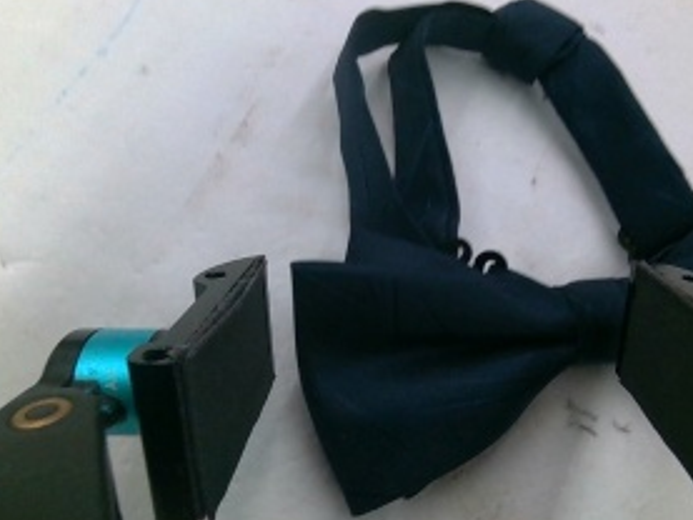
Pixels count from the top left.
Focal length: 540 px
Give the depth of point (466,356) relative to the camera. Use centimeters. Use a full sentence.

Point (466,356) is at a depth of 9.2 centimeters.

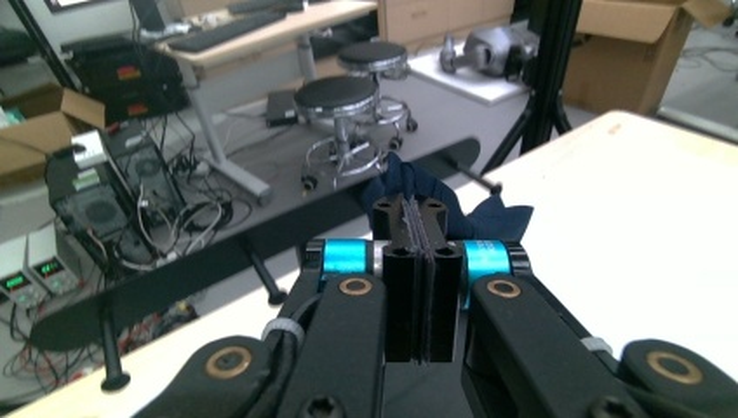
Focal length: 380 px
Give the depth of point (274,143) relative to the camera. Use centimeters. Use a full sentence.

Point (274,143) is at a depth of 200.8 centimeters.

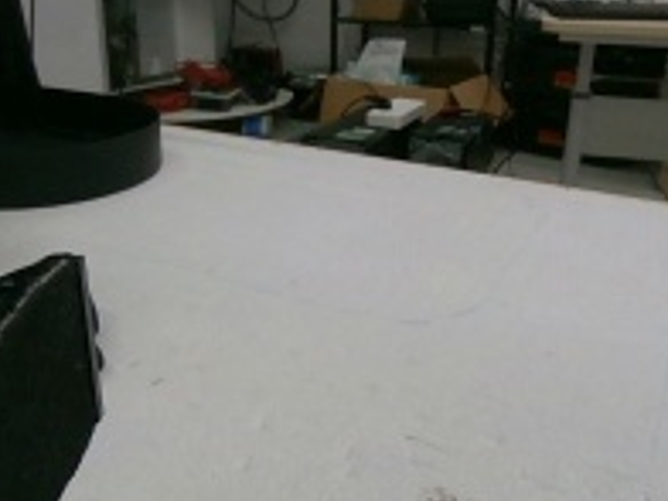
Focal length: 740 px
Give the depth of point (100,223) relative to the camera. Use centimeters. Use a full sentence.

Point (100,223) is at a depth of 37.8 centimeters.

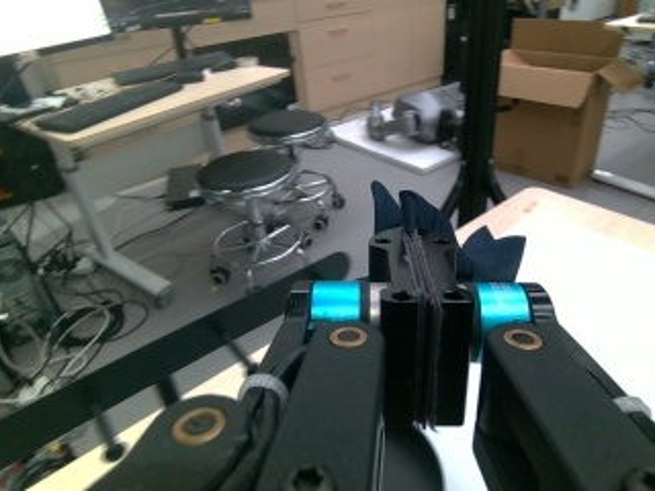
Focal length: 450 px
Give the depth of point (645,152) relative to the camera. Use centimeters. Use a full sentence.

Point (645,152) is at a depth of 225.2 centimeters.

